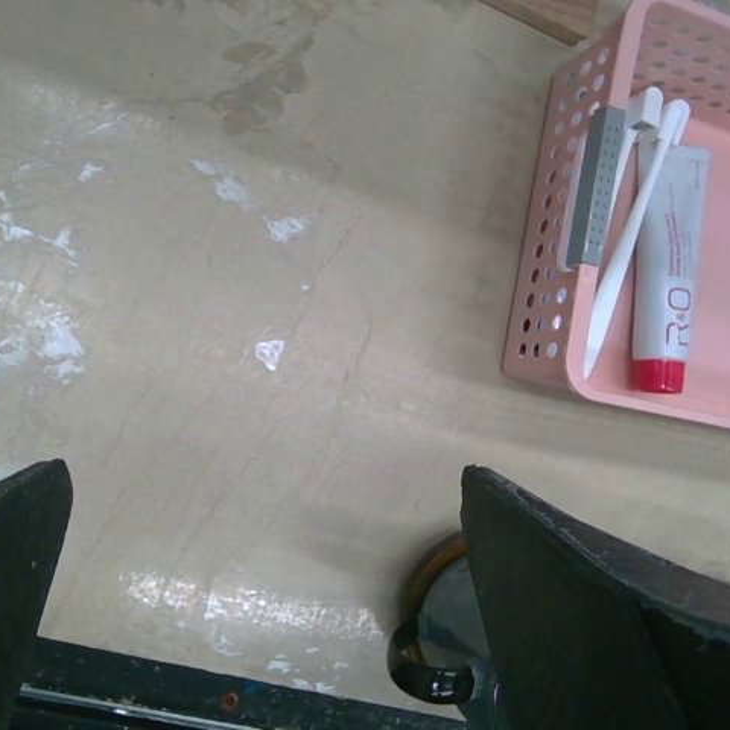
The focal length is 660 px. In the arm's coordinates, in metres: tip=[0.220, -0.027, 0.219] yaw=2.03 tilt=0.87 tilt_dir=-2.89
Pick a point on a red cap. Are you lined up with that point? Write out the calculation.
Red cap: pixel (656, 373)
Going straight down, the gripper lands at: (184, 413)
Gap right in the picture ≈ 0.281 m
Gap up in the picture ≈ 0.025 m
Picture right, in the arm's axes = (cos(yaw), sin(yaw)) = (cos(2.03), sin(2.03)) = (-0.443, 0.896)
Picture up, in the arm's axes = (-sin(yaw), cos(yaw)) = (-0.896, -0.443)
Move = gap right × picture right + gap up × picture up = 0.281 × (-0.443, 0.896) + 0.025 × (-0.896, -0.443) = (-0.147, 0.241) m
Goal = tip + move = (0.220, -0.027) + (-0.147, 0.241) = (0.073, 0.214) m
Length of the move = √((-0.147)² + 0.241²) = 0.282 m
Lined up (within 0.02 m)? 0.282 ≥ 0.02, so no
